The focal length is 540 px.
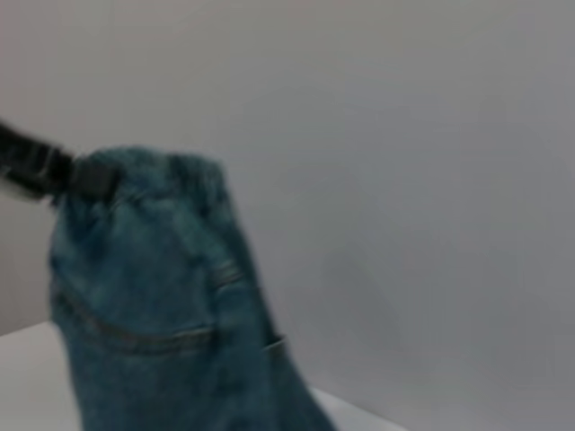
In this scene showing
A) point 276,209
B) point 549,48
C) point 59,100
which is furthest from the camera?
point 59,100

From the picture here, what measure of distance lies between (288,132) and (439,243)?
154 mm

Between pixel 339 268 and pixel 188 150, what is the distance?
7.90 inches

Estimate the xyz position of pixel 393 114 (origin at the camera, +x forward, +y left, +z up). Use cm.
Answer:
(38.3, -7.0, 7.2)

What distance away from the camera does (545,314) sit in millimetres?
349

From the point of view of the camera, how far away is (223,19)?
18.30 inches

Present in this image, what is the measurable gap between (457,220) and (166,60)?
319 mm

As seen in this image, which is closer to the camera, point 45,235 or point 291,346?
point 291,346

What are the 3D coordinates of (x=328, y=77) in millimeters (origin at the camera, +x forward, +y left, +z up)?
(410, -26, 105)

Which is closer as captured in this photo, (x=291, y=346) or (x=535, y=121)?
(x=535, y=121)

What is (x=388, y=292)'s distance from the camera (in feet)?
1.40

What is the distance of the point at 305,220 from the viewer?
0.46 m

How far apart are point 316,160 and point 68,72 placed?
368 mm

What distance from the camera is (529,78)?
32.0cm

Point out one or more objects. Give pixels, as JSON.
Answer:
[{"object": "gathered waistband", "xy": [145, 170]}]

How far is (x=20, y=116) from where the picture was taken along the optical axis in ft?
2.46

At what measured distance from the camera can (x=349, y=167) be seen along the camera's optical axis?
16.51 inches

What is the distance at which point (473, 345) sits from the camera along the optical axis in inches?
15.31
